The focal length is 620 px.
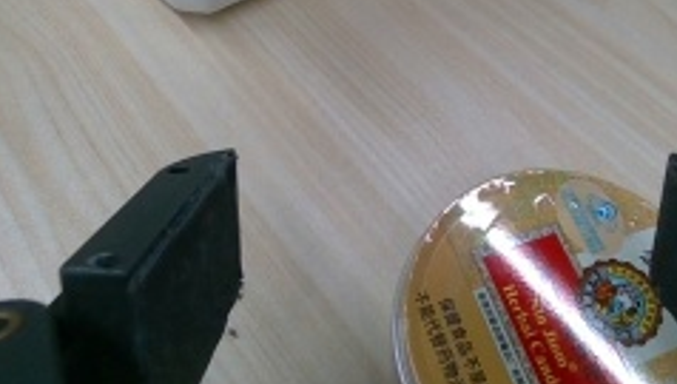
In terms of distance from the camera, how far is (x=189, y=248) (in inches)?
3.12

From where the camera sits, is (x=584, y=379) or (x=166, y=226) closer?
(x=166, y=226)

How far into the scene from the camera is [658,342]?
0.124m

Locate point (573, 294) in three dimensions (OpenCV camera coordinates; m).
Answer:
(0.049, 0.021, 0.128)

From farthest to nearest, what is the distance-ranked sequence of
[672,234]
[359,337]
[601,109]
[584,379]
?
1. [601,109]
2. [359,337]
3. [584,379]
4. [672,234]

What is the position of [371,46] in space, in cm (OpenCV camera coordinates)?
(1.0, -4.4, 18.6)

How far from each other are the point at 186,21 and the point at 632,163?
0.138 m

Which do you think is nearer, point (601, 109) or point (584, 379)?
point (584, 379)

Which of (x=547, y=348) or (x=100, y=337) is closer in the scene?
(x=100, y=337)

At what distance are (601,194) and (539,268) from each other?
0.083ft

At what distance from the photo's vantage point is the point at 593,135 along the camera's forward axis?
0.572 ft

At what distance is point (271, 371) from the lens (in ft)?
0.473

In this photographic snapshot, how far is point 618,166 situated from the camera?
0.170 metres

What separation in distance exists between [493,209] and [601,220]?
0.025m

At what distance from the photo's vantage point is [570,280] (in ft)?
0.424

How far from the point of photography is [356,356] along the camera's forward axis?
0.479 feet

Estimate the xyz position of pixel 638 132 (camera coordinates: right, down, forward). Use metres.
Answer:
(0.089, -0.017, 0.175)

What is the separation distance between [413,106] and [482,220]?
5.3 centimetres

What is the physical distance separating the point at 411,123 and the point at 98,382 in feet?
0.396

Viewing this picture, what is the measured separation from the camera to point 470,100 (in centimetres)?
17.8

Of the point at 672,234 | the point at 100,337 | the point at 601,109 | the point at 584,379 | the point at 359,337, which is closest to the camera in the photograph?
the point at 100,337

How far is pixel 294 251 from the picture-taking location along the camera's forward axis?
0.514ft

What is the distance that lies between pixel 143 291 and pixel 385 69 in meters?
0.129
